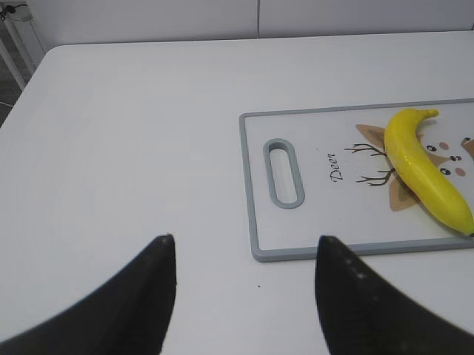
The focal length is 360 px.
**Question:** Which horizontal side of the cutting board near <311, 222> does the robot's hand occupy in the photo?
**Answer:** left

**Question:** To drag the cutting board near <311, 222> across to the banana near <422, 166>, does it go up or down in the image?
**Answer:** up

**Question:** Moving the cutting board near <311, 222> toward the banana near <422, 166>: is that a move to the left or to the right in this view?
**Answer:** right

